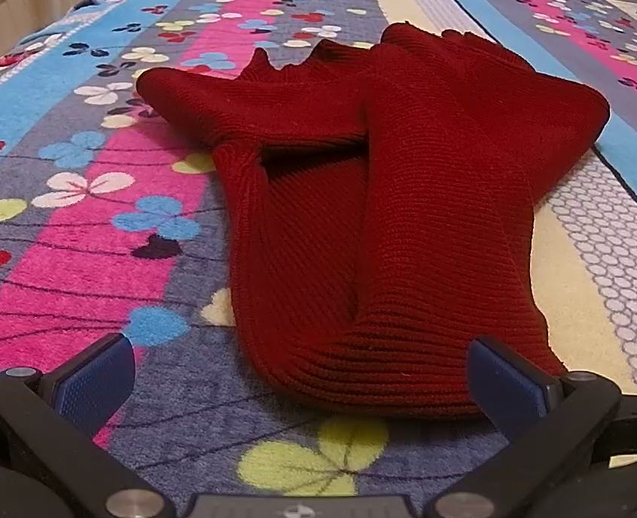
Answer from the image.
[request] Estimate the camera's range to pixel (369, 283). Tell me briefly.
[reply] The range from the camera to pixel (369, 283) is 29.8 centimetres.
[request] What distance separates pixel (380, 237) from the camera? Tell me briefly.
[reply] Pixel (380, 237) is at a depth of 32.9 centimetres.
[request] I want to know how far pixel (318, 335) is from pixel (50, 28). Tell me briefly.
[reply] The 3D distance between pixel (318, 335) and pixel (50, 28) comes to 83.5 centimetres.
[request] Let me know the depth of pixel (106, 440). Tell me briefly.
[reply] The camera is separated from pixel (106, 440) by 26.3 centimetres.
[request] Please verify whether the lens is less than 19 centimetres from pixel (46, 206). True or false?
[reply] false
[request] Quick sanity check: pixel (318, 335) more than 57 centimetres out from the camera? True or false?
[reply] false
